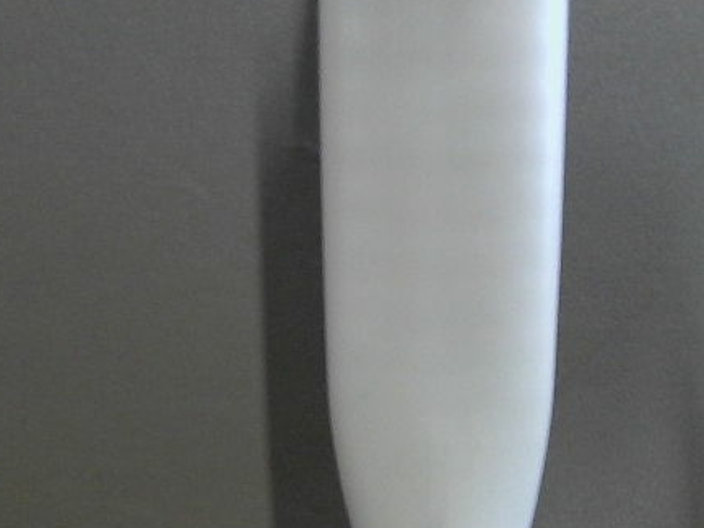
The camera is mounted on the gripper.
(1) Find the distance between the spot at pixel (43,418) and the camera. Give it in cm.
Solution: 19.6
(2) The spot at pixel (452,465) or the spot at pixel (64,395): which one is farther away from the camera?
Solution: spot at pixel (64,395)
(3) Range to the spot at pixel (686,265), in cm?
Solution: 19.1
